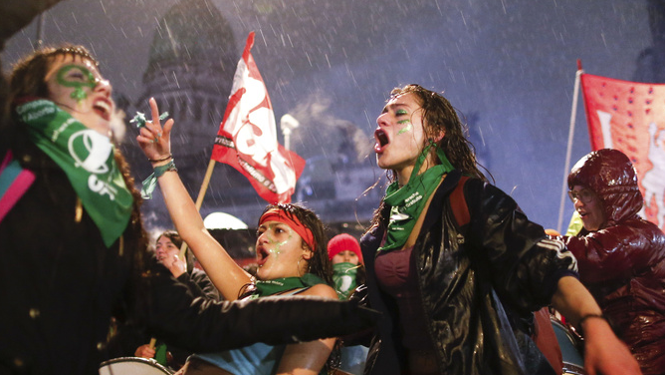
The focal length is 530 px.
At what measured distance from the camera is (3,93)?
1313 millimetres

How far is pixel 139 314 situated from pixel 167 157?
1.27 m

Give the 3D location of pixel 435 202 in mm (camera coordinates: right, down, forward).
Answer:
(489, 75, 2552)

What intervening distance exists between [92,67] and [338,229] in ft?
75.8

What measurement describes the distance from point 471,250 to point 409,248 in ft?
0.98

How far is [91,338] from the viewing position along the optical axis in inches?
57.2

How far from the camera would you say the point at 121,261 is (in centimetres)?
156

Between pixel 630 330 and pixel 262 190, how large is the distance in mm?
4630

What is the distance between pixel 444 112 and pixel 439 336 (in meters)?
1.33

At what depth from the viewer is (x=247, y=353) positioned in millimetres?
2385

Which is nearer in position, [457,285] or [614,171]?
[457,285]

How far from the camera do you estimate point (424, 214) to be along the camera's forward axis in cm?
260

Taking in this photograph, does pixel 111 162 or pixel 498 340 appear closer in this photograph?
pixel 111 162

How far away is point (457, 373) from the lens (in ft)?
7.33

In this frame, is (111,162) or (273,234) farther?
(273,234)

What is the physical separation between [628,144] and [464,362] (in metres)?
7.28

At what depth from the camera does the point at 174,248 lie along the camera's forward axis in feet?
18.7

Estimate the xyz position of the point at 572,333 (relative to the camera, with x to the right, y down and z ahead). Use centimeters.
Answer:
(167, 102, 372)

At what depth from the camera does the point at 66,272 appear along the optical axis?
137 centimetres

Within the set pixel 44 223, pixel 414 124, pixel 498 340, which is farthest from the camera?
pixel 414 124

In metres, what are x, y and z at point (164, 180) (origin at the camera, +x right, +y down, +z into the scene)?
(-0.88, -0.04, 2.80)

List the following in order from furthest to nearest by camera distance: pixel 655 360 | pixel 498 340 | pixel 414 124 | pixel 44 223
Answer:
pixel 655 360, pixel 414 124, pixel 498 340, pixel 44 223

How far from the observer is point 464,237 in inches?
96.0
